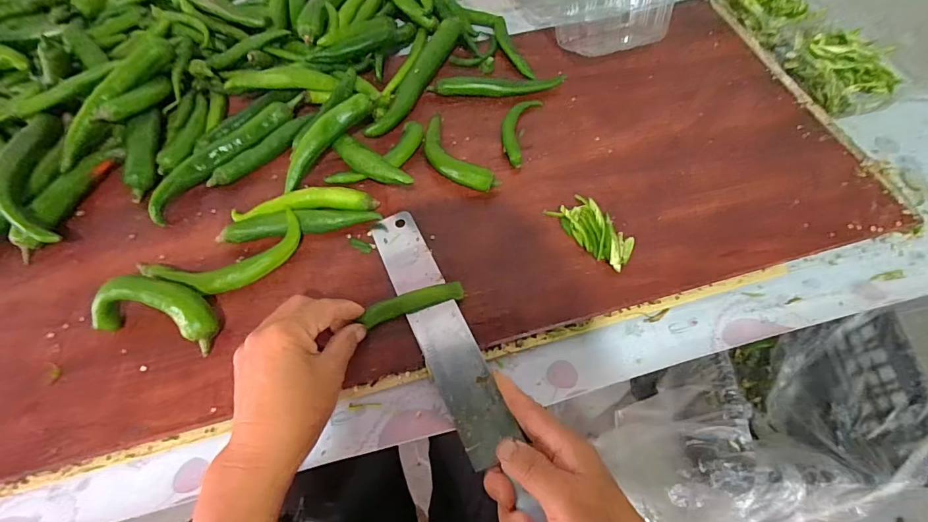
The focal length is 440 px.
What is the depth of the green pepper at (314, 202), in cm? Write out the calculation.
Edge pixels: (231, 211), (375, 199)
Real span ≈ 13.7 cm
Apparent span = √((375 - 231)² + (211 - 199)²) = 144 px
Depth = focal length · real span / apparent span = 440 · 13.7 / 144 = 41.9 cm
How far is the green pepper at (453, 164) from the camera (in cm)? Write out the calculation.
Edge pixels: (427, 124), (489, 191)
Real span ≈ 9.1 cm
Apparent span = √((489 - 427)² + (191 - 124)²) = 91 px
Depth = focal length · real span / apparent span = 440 · 9.1 / 91 = 44.0 cm
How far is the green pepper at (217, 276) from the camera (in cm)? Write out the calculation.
Edge pixels: (145, 276), (299, 219)
Real span ≈ 14.3 cm
Apparent span = √((299 - 145)² + (276 - 219)²) = 164 px
Depth = focal length · real span / apparent span = 440 · 14.3 / 164 = 38.4 cm
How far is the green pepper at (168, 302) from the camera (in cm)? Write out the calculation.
Edge pixels: (94, 297), (220, 327)
Real span ≈ 10.5 cm
Apparent span = √((220 - 94)² + (327 - 297)²) = 130 px
Depth = focal length · real span / apparent span = 440 · 10.5 / 130 = 35.5 cm
